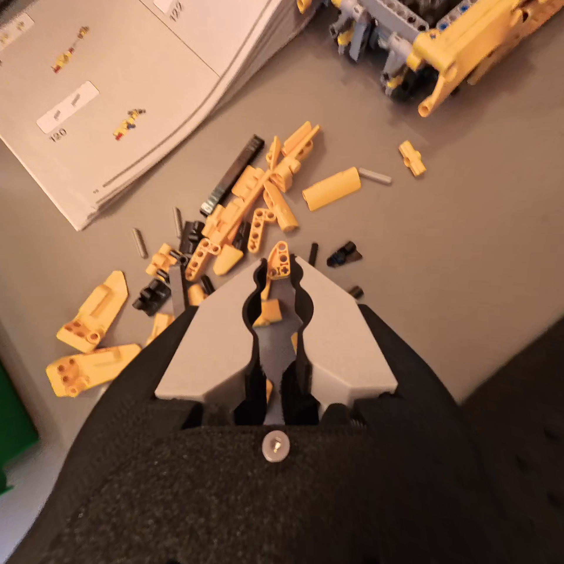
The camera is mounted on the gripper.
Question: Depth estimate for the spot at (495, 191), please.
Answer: Somewhere near 163 millimetres.

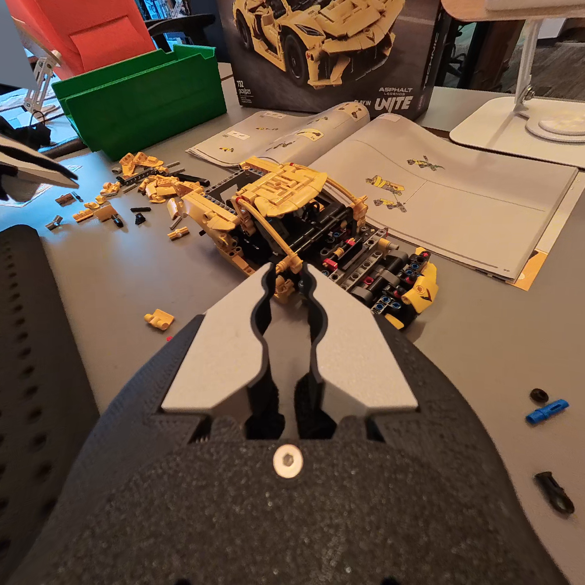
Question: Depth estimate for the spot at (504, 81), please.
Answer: Somewhere near 1964 millimetres.

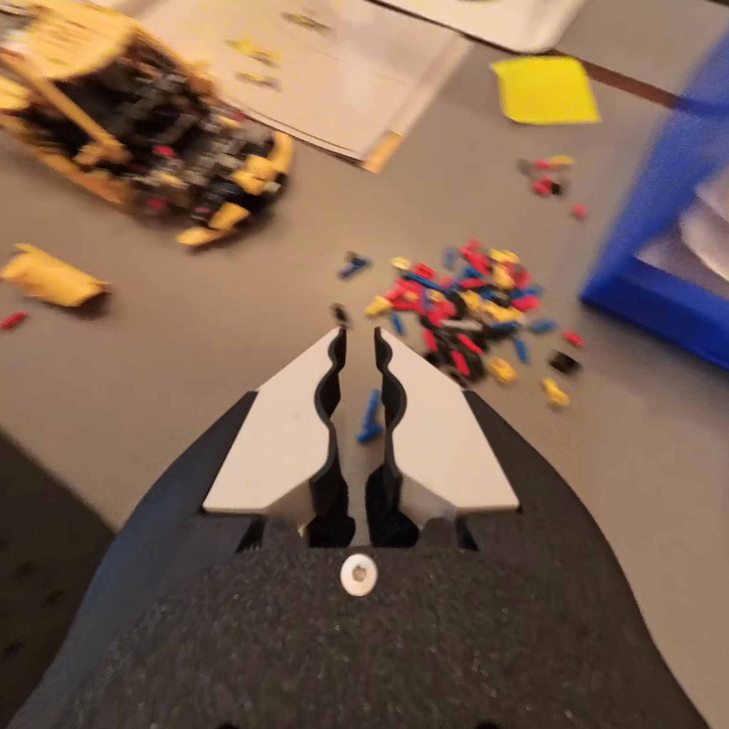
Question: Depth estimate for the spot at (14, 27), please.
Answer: Somewhere near 303 millimetres.

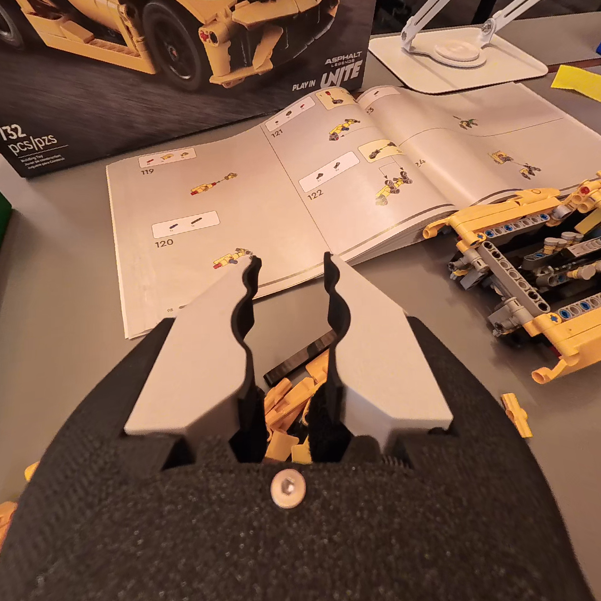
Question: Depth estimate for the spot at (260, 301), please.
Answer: Somewhere near 215 millimetres.

